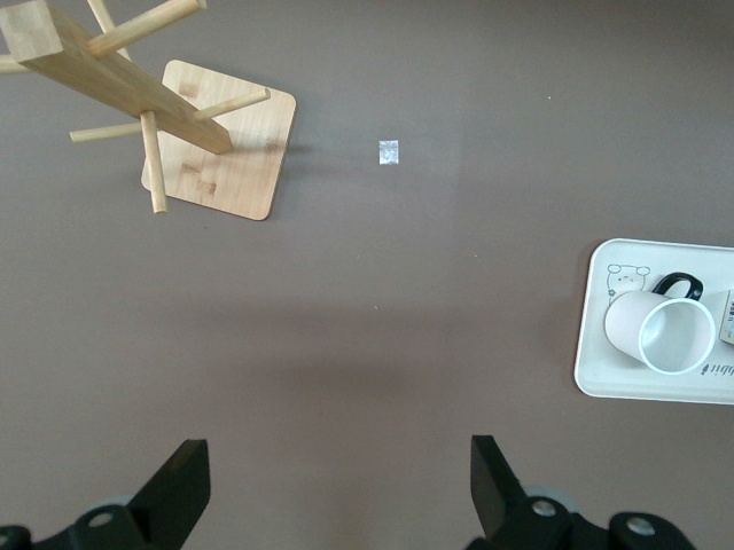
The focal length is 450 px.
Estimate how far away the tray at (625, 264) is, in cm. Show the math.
True size ≈ 22.0 cm
Edges: (653, 398), (662, 243)
Size in pixels = sqrt((662 - 653)^2 + (398 - 243)^2) = 155 px
Distance from the camera = focal length * true size / size in pixels = 450 * 22.0 / 155 = 63.9 cm
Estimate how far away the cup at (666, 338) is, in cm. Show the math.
True size ≈ 10.8 cm
Edges: (646, 291), (681, 372)
Size in pixels = sqrt((681 - 646)^2 + (372 - 291)^2) = 88 px
Distance from the camera = focal length * true size / size in pixels = 450 * 10.8 / 88 = 55.2 cm
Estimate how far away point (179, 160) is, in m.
0.549
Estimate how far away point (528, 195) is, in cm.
57.8
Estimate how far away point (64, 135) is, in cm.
54.3
